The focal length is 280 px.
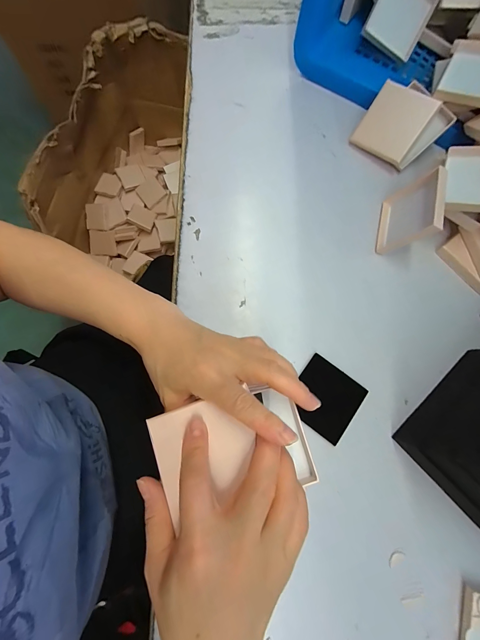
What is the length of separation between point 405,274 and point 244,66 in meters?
0.383

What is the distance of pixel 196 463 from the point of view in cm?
17.0

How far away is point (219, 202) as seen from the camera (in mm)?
367

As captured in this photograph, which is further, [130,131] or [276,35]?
[130,131]

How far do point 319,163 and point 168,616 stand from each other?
0.474 m

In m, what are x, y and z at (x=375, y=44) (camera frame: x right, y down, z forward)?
(0.186, -0.379, 0.382)

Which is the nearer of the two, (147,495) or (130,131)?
(147,495)

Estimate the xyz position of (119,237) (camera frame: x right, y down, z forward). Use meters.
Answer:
(-0.405, -0.275, 0.928)

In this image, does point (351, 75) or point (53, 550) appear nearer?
point (53, 550)

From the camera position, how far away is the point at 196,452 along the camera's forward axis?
0.176 m

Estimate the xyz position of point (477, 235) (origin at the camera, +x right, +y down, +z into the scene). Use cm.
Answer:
(27.4, -9.7, 32.0)

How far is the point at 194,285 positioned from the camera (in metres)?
0.341

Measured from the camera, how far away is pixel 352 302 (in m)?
0.401

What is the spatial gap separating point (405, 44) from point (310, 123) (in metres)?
0.159

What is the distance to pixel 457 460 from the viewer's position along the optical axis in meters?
0.226

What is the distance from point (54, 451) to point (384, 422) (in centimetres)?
35.2

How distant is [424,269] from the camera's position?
36.9 centimetres

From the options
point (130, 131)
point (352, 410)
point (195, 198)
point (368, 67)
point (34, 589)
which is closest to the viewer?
point (34, 589)

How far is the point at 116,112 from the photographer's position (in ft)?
3.106

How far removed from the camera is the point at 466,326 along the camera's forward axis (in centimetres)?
33.7

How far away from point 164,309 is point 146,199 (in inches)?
33.66

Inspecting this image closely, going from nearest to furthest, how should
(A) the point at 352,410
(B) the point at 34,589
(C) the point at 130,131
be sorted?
1. (B) the point at 34,589
2. (A) the point at 352,410
3. (C) the point at 130,131

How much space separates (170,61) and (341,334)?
3.185 feet
